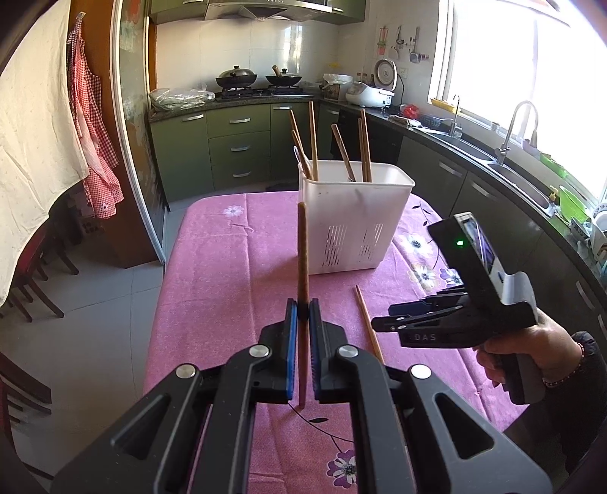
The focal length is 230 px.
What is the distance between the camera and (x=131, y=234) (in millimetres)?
1069

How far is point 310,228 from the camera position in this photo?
287 millimetres

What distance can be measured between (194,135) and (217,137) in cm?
17.1

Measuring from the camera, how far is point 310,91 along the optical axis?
1.790 meters

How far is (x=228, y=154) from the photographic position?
1.594 meters

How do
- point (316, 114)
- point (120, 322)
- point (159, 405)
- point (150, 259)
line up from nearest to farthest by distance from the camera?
point (159, 405)
point (120, 322)
point (150, 259)
point (316, 114)

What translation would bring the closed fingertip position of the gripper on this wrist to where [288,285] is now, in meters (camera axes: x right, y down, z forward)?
(-0.018, 0.018, 0.209)

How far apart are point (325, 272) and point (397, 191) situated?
0.161 metres

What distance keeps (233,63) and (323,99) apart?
88.8 centimetres

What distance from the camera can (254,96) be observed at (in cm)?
144.9

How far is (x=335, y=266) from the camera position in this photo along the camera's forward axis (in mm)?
348

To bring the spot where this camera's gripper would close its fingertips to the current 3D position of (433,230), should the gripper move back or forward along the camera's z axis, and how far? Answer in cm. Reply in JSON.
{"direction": "forward", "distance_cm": 3.5}

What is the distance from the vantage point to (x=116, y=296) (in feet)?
3.457

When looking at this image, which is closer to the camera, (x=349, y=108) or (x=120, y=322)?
(x=120, y=322)

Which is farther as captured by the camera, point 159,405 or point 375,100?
point 375,100

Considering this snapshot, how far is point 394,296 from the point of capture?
1.088 feet

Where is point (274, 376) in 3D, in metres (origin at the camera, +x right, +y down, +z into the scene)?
(-0.009, 0.044, 0.072)

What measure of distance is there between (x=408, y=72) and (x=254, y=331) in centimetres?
197.5

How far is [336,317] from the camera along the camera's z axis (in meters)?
0.304

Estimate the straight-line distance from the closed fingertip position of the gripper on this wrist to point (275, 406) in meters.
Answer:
0.162

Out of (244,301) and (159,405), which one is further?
(244,301)

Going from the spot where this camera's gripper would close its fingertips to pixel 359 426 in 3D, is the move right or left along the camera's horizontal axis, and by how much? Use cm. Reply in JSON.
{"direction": "right", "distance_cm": 1.6}

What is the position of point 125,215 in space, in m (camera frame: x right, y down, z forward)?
(-0.933, -0.178, 0.969)

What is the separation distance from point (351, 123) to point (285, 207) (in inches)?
45.81

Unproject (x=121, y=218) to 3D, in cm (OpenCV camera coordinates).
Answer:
(-96.7, -16.3, 97.3)

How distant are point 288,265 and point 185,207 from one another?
1.685m

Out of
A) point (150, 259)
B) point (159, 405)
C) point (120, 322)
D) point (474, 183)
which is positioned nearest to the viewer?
point (159, 405)
